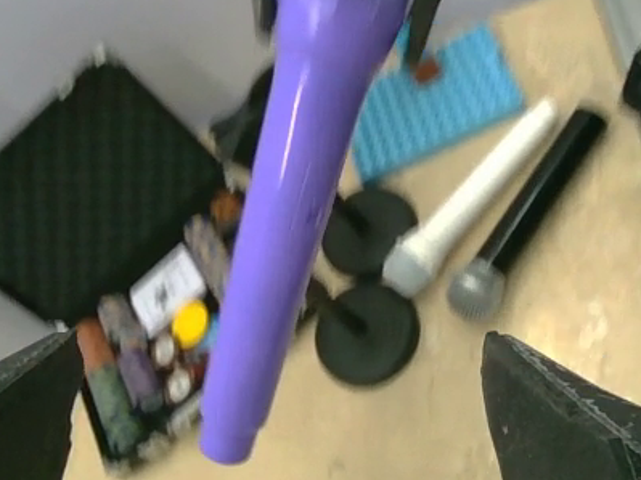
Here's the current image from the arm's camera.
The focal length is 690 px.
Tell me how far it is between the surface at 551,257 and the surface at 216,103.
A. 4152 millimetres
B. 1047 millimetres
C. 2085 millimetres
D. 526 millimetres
D. 526 millimetres
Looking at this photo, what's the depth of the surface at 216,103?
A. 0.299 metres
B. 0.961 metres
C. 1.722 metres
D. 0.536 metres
B. 0.961 metres
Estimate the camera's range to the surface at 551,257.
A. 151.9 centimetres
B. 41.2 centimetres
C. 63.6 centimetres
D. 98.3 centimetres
C. 63.6 centimetres
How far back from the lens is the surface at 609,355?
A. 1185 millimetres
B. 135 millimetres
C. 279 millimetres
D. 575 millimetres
D. 575 millimetres
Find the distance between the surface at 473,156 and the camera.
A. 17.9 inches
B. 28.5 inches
B. 28.5 inches
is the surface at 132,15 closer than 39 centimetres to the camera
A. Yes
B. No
B. No
